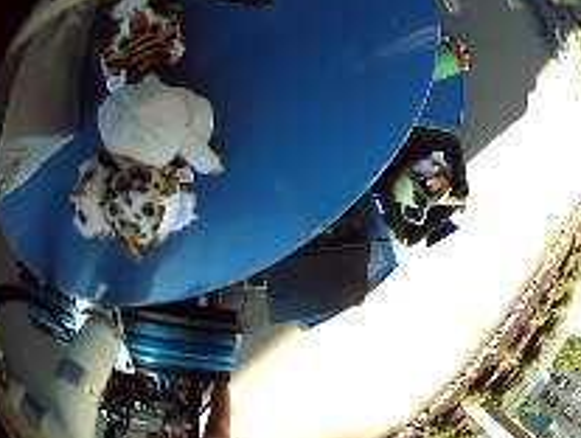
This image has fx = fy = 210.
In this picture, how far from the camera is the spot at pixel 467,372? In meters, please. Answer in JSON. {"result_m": 2.22}
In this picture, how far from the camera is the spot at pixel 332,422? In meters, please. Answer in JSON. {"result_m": 1.62}
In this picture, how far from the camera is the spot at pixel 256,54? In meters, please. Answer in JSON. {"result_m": 0.24}
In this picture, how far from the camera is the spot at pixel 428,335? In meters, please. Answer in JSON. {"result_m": 1.60}
